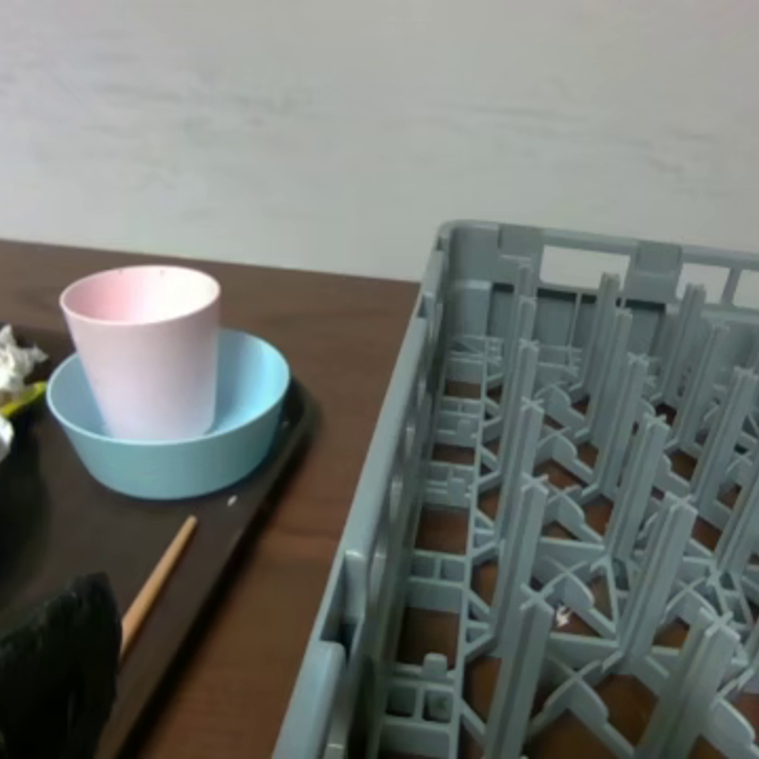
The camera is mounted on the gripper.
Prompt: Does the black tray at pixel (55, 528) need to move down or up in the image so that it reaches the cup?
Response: up

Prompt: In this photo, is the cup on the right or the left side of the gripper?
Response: left

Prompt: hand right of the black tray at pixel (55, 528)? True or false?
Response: true

